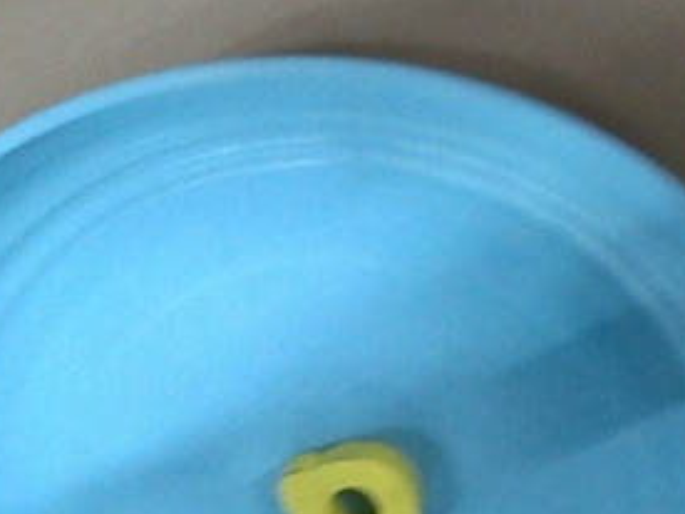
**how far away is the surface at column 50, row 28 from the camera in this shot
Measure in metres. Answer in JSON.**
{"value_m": 0.178}

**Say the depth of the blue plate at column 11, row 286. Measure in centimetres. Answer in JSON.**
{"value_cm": 17.9}

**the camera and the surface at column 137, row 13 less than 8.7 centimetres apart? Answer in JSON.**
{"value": false}

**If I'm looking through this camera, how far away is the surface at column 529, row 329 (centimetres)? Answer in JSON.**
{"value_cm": 17.6}

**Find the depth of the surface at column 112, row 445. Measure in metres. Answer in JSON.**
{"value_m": 0.194}

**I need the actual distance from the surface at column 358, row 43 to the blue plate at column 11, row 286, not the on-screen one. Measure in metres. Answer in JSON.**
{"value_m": 0.075}

